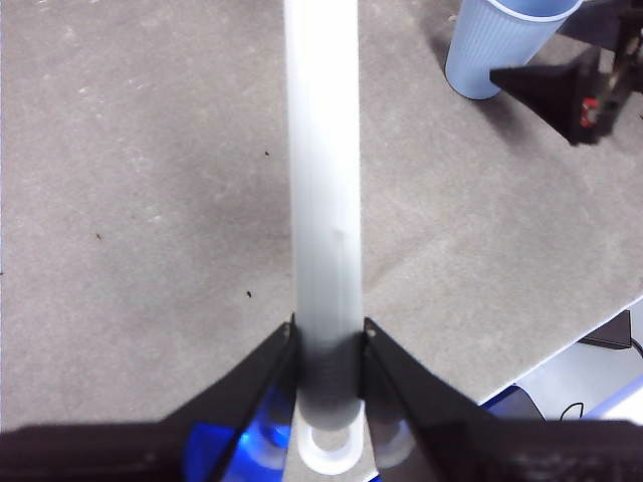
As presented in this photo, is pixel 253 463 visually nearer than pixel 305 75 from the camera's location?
Yes

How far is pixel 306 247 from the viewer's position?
11.3 cm

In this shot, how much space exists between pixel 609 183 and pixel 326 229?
379 mm

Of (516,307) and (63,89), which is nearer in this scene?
(516,307)

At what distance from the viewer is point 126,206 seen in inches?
14.21

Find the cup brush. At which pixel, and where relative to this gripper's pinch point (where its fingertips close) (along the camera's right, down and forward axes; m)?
[322,181], offset (-0.002, -0.042, -0.023)

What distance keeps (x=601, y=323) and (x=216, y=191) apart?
0.323m

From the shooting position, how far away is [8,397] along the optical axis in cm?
31.1

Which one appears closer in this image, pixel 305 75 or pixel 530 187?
pixel 305 75

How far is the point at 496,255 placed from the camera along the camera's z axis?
1.213ft

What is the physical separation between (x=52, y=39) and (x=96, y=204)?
16.9 cm

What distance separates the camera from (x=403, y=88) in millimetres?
414

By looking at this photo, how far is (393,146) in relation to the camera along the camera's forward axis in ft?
1.295

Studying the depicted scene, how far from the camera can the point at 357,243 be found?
0.376ft

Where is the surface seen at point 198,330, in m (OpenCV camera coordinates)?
(-0.096, 0.065, 0.334)

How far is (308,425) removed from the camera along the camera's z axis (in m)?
0.122

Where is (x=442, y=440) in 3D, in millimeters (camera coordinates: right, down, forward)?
(16, 29, 66)

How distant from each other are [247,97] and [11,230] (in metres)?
0.213
